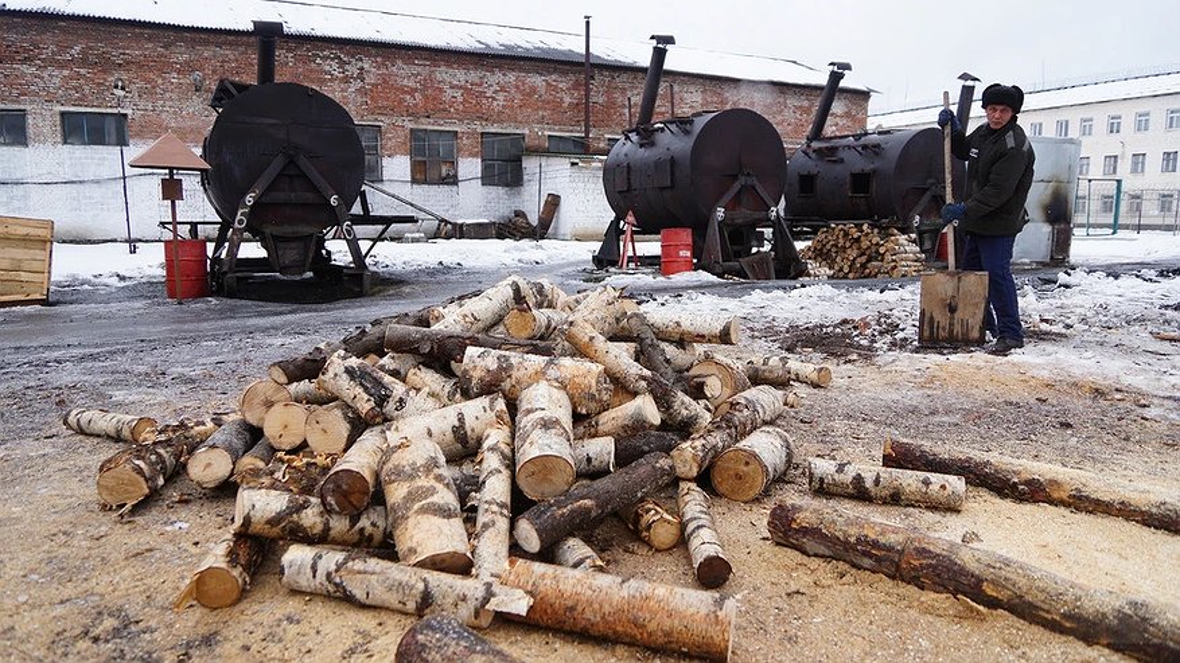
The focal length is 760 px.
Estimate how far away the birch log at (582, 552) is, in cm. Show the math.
Opposite edges: (552, 556), (605, 564)
Real span: about 18.1 cm
Span in the image = sqrt((605 - 552)^2 + (564 - 556)^2) = 54 px
Depth = focal length * real span / span in the image = 760 * 18.1 / 54 = 254.7 cm
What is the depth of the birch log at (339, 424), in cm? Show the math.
Opposite edges: (305, 428), (366, 428)
Real span: about 27.2 cm
Span in the image = 366 - 305 = 61 px
Depth = focal length * real span / span in the image = 760 * 27.2 / 61 = 338.9 cm
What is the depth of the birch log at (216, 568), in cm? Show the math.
Opposite edges: (174, 607), (264, 542)
Real span: about 35.9 cm
Span in the image = sqrt((264 - 174)^2 + (607 - 542)^2) = 111 px
Depth = focal length * real span / span in the image = 760 * 35.9 / 111 = 245.8 cm
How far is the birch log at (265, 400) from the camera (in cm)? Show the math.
Opposite edges: (245, 422), (284, 385)
Real span: about 25.8 cm
Span in the image = sqrt((284 - 245)^2 + (422 - 385)^2) = 54 px
Depth = focal length * real span / span in the image = 760 * 25.8 / 54 = 363.1 cm
